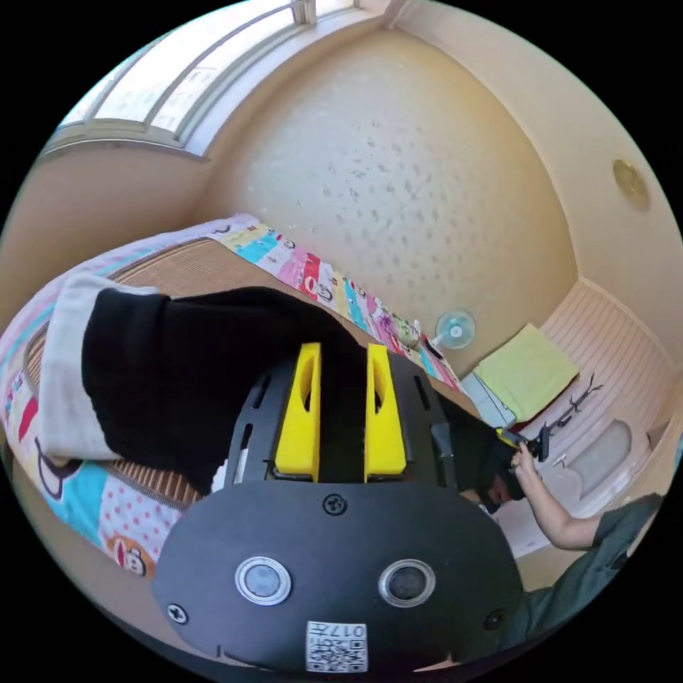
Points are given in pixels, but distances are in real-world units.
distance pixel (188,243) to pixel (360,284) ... 59.8 inches
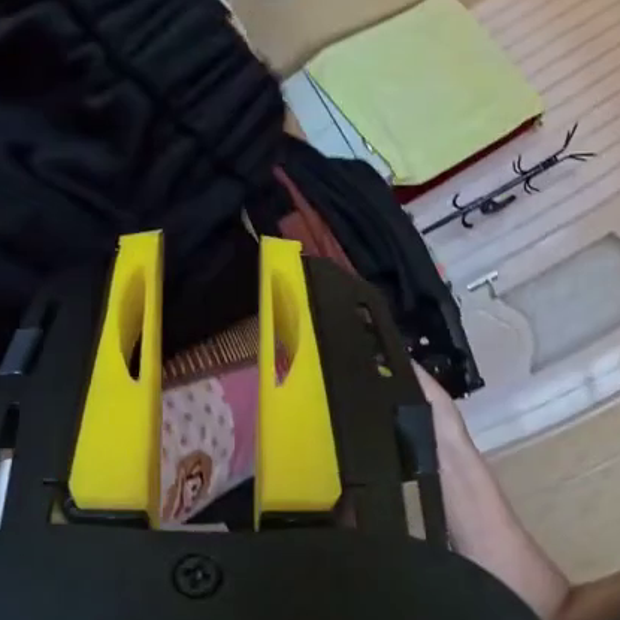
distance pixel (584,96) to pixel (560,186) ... 26.3 inches
